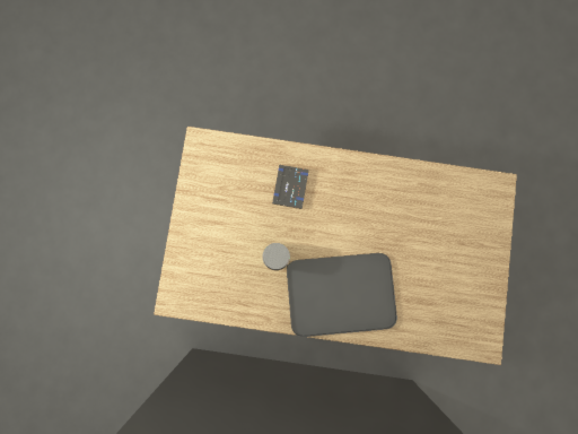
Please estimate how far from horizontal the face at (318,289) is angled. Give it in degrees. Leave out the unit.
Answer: 0
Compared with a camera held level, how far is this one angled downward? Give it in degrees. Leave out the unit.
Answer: 85
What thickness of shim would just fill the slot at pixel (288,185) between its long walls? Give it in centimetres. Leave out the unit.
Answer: 4.6
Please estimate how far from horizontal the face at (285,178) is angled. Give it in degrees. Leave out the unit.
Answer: 6
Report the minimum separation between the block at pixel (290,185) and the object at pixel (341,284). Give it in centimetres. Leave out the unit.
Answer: 15.1
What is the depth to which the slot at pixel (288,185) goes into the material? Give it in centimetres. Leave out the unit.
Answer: 0.3
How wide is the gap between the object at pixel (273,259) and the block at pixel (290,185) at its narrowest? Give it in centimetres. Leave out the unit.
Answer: 11.3
